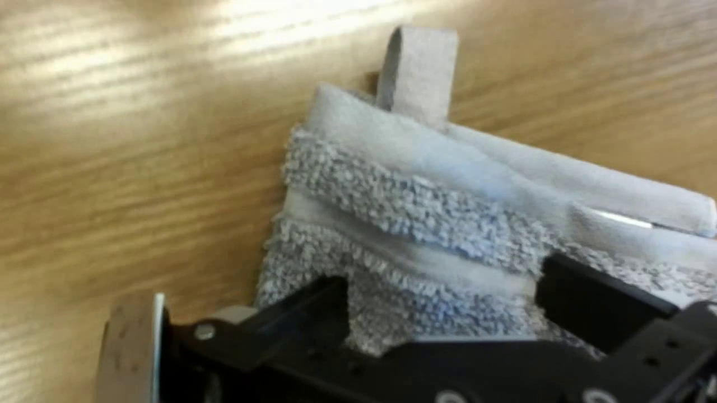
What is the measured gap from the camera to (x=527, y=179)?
13.4 centimetres

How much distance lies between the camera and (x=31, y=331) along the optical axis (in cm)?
12.7

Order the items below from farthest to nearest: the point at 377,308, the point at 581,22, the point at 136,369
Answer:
1. the point at 581,22
2. the point at 377,308
3. the point at 136,369

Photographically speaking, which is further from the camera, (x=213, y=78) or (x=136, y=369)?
(x=213, y=78)

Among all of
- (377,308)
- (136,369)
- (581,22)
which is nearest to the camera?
(136,369)

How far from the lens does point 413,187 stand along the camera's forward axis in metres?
0.123

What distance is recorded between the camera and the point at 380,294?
12.0 cm

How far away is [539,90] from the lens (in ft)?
0.482

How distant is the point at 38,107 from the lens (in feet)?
0.400

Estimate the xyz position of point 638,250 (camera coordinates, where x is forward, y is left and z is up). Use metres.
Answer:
(0.138, -0.094, -0.016)

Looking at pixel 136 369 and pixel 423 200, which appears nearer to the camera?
pixel 136 369

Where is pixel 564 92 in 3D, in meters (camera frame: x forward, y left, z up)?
(0.149, -0.075, 0.040)

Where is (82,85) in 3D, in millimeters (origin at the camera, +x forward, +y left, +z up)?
(123, 83, 35)

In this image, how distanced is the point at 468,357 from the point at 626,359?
29 millimetres

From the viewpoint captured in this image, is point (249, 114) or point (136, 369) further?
point (249, 114)

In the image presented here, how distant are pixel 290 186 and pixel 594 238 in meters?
0.101

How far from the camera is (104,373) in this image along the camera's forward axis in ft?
0.270

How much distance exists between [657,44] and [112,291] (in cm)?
20.9

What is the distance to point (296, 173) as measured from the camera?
127 millimetres

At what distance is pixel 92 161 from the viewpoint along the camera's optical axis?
0.126 metres

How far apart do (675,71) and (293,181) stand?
14.8 centimetres

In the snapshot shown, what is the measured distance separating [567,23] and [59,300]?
19.3cm

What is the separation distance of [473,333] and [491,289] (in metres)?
0.032
